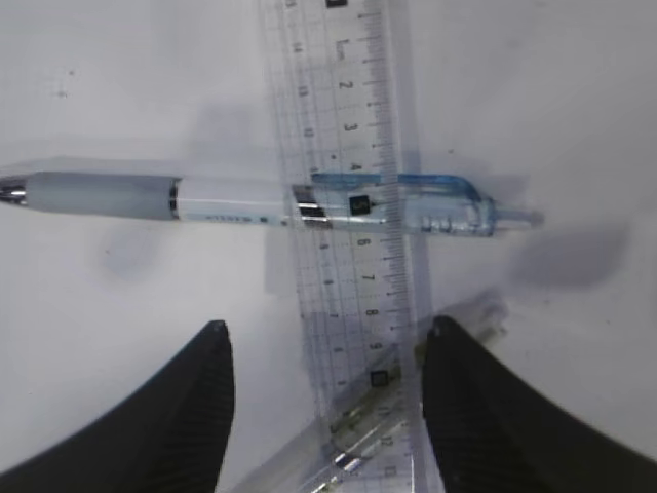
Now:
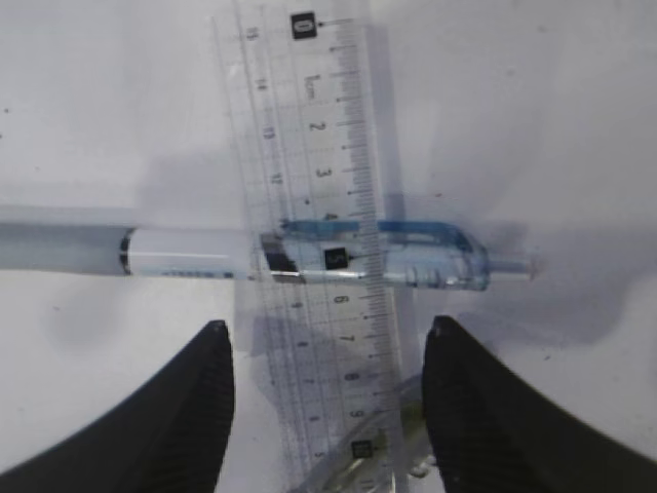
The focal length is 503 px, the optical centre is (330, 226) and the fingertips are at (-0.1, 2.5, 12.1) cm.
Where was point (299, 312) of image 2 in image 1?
[326, 253]
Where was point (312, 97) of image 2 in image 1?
[342, 58]
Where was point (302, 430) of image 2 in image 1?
[327, 361]
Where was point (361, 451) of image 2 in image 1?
[379, 380]
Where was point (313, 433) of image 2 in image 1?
[337, 363]
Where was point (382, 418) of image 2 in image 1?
[398, 350]
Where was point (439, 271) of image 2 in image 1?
[451, 218]
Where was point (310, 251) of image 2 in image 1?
[337, 198]
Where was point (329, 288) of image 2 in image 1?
[353, 232]
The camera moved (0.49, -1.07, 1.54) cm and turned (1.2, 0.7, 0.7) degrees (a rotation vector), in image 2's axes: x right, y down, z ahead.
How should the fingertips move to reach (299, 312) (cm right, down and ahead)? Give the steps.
In image 1: (326, 253)
Lens distortion: small
With the camera's turn undone = (326, 253) rotated by (-1.2, -0.7, -0.7) degrees = (320, 264)
Shift in y = 264 − 312 = -48 px
Pixels from centre = 264 − 226 = 38 px
Depth = (focal length × move down − pixels from centre × move ahead) ÷ shift = (503 × (-1.07) − 38 × 1.54) ÷ (-48) = (-538.21 − 58.52) ÷ (-48) = -596.73 ÷ (-48) = 12.4 cm
Right of the camera = (x − centre x) × depth ÷ focal length = (299 − 330) × 12.4 ÷ 503 = -0.8 cm
Down from the camera = (y − centre y) × depth ÷ focal length = (312 − 226) × 12.4 ÷ 503 = 2.1 cm
Offset = (right, down, depth) − fingertips = (-0.8, 2.1, 12.4) − (-0.1, 2.5, 12.1) = (-0.7, -0.4, 0.3) cm
Between the fingers? yes
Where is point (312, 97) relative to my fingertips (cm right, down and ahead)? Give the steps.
In image 1: (342, 58)
Lens distortion: small
With the camera's turn undone = (342, 58) rotated by (-1.2, -0.7, -0.7) degrees = (334, 70)
Shift in y = 70 − 97 = -27 px
Pixels from centre = 70 − 226 = -156 px
Depth = (focal length × move down − pixels from centre × move ahead) ÷ shift = (503 × (-1.07) − (-156) × 1.54) ÷ (-27) = (-538.21 − (-240.24)) ÷ (-27) = -297.97 ÷ (-27) = 11.0 cm
Right of the camera = (x − centre x) × depth ÷ focal length = (312 − 330) × 11.0 ÷ 503 = -0.4 cm
Down from the camera = (y − centre y) × depth ÷ focal length = (97 − 226) × 11.0 ÷ 503 = -2.8 cm
Offset = (right, down, depth) − fingertips = (-0.4, -2.8, 11.0) − (-0.1, 2.5, 12.1) = (-0.3, -5.3, -1.1) cm
Between the fingers? no
